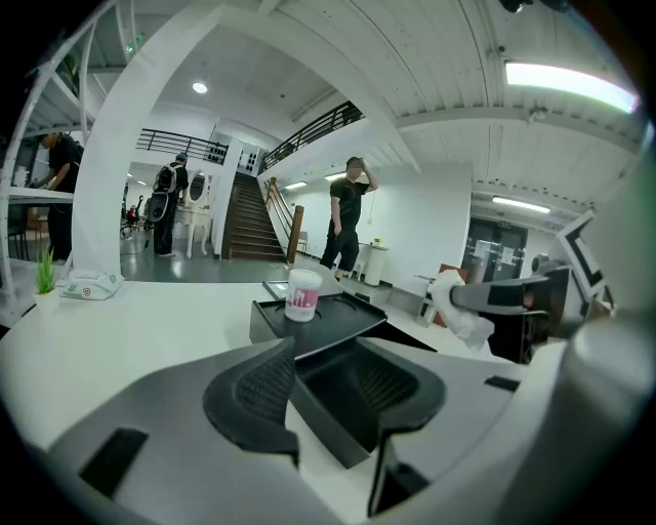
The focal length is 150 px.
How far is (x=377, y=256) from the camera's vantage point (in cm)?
285.7

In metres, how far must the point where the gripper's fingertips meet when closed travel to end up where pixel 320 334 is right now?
0.130

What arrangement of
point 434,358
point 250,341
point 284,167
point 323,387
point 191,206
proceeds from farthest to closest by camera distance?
point 284,167
point 191,206
point 250,341
point 323,387
point 434,358

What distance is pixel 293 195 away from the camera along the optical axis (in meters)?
5.210

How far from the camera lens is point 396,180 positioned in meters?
2.927

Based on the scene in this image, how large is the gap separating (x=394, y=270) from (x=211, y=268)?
3.187 m

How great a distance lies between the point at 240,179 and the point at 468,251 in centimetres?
733.8

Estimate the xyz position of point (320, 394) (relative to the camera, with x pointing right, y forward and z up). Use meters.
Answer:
(-0.009, 0.175, -0.180)

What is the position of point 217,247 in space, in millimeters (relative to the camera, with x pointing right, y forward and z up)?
(-1920, 2394, 280)

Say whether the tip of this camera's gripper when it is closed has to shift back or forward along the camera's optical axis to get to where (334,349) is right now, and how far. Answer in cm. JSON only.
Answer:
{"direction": "forward", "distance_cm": 10.3}

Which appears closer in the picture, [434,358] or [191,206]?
[434,358]

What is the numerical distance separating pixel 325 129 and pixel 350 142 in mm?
1084

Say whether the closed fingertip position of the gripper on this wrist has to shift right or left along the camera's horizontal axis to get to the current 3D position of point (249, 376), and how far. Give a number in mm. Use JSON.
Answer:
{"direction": "left", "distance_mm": 46}

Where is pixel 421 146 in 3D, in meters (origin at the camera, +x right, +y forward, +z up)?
(1.600, 2.004, 1.987)

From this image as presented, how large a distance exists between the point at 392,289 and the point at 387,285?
0.438ft

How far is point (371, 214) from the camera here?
334.2 centimetres

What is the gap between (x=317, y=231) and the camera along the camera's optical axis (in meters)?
4.491

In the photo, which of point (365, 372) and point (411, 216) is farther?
point (411, 216)

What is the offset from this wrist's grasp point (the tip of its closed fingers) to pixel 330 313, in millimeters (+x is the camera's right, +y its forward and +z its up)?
(-1, 193, -47)

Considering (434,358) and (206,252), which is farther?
(206,252)

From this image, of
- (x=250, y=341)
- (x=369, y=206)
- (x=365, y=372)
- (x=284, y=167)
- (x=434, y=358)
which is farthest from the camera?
(x=284, y=167)

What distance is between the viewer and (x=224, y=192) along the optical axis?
231.9 centimetres

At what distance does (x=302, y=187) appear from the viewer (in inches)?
199.32

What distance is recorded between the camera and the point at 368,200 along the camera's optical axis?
133.75 inches

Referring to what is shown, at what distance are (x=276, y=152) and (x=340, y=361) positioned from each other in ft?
21.176

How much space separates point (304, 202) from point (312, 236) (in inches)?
52.03

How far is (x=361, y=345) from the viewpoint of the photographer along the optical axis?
0.099 metres
